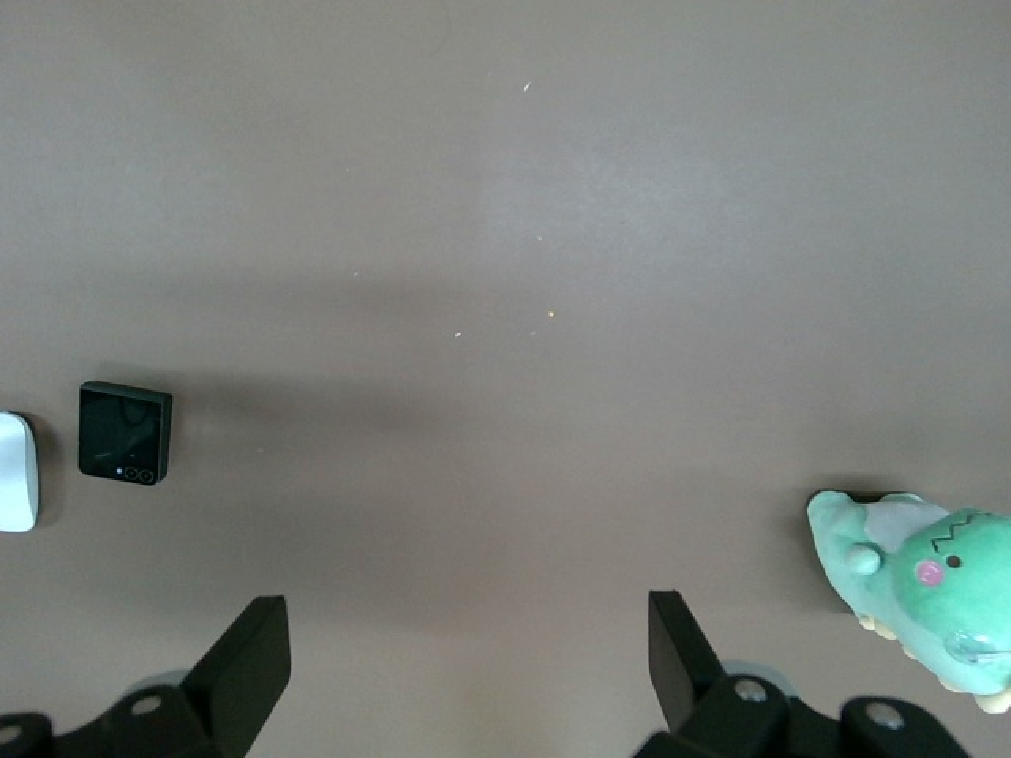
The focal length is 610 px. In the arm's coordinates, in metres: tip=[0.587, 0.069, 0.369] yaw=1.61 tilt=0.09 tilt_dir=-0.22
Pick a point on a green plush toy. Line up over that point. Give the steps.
Green plush toy: at (926, 589)
Where the gripper would land: (502, 362)
Offset right in the image ≈ 0.290 m
Offset up in the image ≈ -0.134 m
Image right, in the arm's axes = (cos(yaw), sin(yaw)) = (cos(1.61), sin(1.61)) = (-0.039, 0.999)
Image up, in the arm's axes = (-sin(yaw), cos(yaw)) = (-0.999, -0.039)
Move = offset right × image right + offset up × image up = 0.290 × (-0.039, 0.999) + (-0.134) × (-0.999, -0.039) = (0.123, 0.295) m
Goal = tip + move = (0.587, 0.069) + (0.123, 0.295) = (0.710, 0.364) m
Distance to move = √(0.123² + 0.295²) = 0.320 m
Lined up to begin with (within 0.02 m)? 0.320 ≥ 0.02, so no
